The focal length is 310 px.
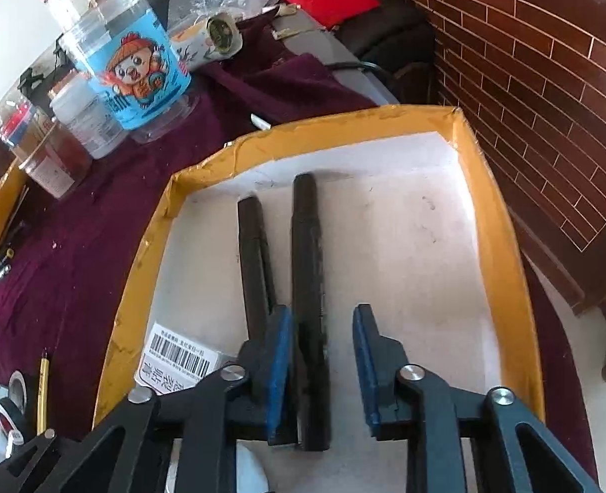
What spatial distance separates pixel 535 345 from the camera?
0.229 feet

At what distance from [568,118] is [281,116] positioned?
649 mm

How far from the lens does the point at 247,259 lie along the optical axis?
0.541ft

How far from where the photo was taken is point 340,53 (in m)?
0.287

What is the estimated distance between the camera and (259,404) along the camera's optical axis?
0.240ft

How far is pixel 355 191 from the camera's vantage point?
6.82 inches

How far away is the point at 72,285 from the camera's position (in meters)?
0.232

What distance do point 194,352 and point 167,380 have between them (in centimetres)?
2.1

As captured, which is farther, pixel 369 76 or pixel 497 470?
pixel 369 76

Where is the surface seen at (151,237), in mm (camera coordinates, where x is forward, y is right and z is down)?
(177, -95, -5)

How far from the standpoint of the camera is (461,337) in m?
0.121

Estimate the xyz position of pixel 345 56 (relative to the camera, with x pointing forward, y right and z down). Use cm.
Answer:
(28.0, 4.4, -20.1)

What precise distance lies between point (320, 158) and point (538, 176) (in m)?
0.779

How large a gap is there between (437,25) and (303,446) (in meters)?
1.059

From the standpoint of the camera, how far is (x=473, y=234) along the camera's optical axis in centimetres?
13.9

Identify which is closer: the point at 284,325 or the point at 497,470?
the point at 497,470
